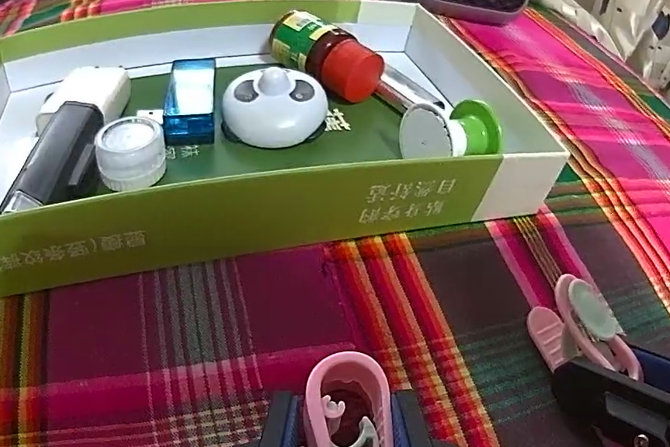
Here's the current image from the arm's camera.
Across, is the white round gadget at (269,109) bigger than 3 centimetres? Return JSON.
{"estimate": true}
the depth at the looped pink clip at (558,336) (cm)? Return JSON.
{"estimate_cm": 14.8}
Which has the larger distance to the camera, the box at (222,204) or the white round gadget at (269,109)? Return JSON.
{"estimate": "white round gadget"}
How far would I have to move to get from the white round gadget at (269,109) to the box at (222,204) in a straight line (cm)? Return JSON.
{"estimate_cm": 7.0}
